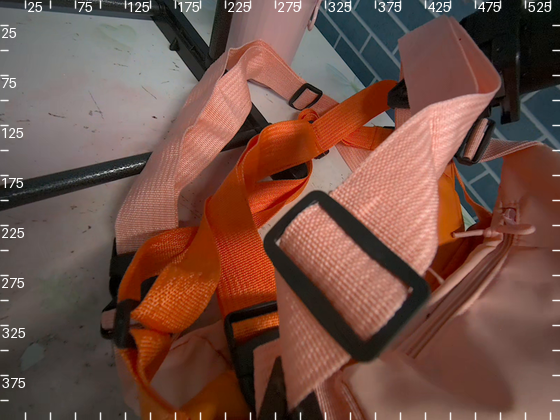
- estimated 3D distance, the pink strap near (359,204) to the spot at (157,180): 0.139 m
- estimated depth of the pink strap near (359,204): 0.065 m
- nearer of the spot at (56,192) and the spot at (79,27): The spot at (56,192)
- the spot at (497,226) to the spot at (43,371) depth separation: 0.102 m
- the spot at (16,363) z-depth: 0.119 m
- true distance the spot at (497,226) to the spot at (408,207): 0.239 m
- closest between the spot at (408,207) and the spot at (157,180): The spot at (408,207)
